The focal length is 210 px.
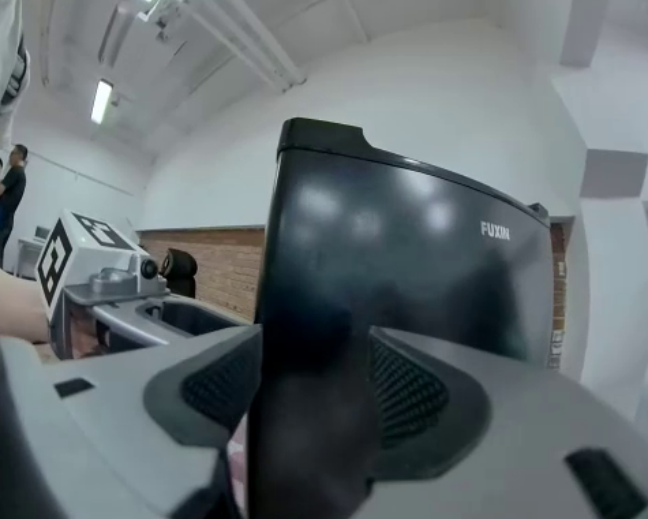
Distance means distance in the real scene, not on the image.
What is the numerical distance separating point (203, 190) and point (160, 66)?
4.772 feet

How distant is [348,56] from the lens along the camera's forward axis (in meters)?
1.265

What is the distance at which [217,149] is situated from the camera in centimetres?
199.7

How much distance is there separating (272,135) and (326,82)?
2.162 feet

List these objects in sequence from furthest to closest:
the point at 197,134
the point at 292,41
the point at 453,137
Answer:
the point at 197,134, the point at 292,41, the point at 453,137

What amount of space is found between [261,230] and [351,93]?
126.8 centimetres

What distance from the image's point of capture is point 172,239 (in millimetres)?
2515

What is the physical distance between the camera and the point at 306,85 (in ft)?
4.750

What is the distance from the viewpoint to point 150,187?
10.664 ft

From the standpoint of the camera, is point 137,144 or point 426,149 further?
point 137,144

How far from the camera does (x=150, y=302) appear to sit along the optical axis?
0.457 feet

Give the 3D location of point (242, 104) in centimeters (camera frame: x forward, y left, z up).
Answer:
(193.8, 98.6, 184.0)

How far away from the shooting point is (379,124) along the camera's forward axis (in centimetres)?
107.4

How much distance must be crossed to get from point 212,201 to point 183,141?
2114mm

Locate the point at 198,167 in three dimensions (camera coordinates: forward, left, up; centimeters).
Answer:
(216.8, 159.4, 112.7)

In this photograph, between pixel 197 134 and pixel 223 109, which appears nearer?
pixel 223 109

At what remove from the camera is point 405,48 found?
3.342 feet
